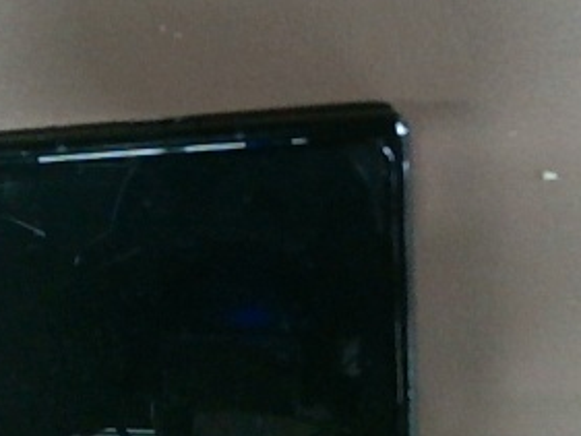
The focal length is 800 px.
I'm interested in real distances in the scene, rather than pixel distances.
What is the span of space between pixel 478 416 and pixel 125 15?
89mm

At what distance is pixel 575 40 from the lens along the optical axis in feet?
0.39

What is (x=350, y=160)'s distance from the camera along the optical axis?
0.365ft

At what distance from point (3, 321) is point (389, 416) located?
61mm

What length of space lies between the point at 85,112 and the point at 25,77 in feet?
0.03

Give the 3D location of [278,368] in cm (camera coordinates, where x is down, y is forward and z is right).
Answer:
(2.3, 12.2, -0.2)

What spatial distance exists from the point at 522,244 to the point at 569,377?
2.7 centimetres

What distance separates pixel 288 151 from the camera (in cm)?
11.1

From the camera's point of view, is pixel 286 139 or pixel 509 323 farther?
pixel 509 323

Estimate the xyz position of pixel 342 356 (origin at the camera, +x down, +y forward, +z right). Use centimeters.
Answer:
(2.1, 12.2, 0.8)

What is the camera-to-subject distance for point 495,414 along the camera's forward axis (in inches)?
5.49

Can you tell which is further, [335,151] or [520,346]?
[520,346]

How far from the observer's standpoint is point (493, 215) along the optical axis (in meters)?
0.13

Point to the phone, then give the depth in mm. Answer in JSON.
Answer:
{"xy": [176, 385], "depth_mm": 123}

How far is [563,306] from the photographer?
0.13 meters

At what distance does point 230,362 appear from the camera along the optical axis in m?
0.12

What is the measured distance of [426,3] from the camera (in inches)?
4.52
